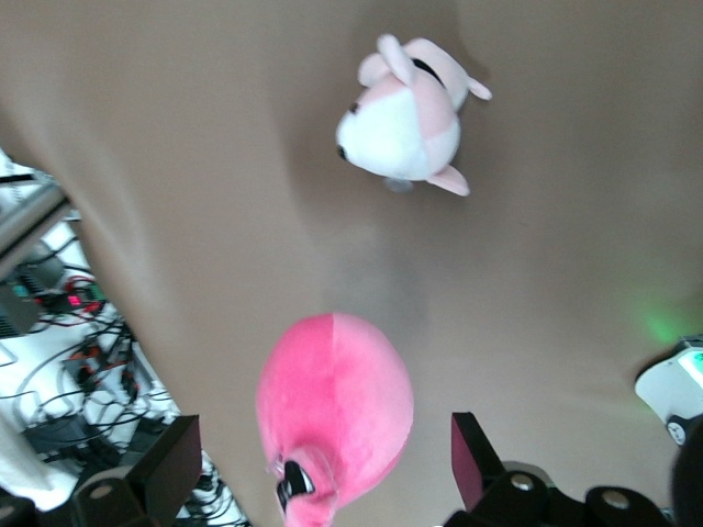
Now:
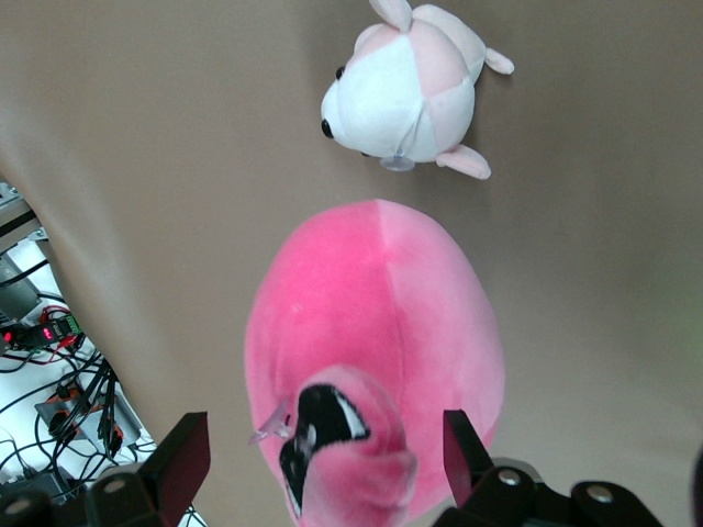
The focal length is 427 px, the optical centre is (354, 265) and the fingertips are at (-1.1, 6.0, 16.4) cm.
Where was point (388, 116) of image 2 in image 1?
[393, 153]
